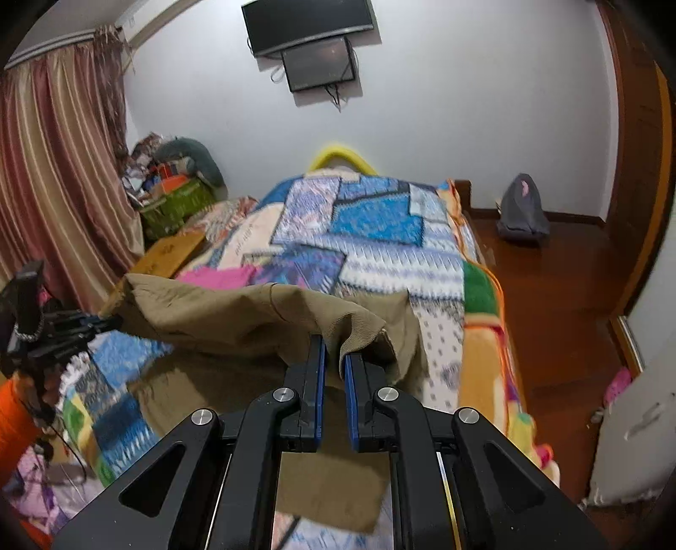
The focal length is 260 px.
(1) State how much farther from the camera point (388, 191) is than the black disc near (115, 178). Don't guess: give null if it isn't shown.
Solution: null
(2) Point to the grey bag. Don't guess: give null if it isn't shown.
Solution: (524, 212)
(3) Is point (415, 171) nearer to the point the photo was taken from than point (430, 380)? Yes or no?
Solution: no
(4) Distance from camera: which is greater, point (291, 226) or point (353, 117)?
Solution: point (353, 117)
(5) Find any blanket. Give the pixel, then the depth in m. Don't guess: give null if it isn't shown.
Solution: (380, 220), 0.590 m
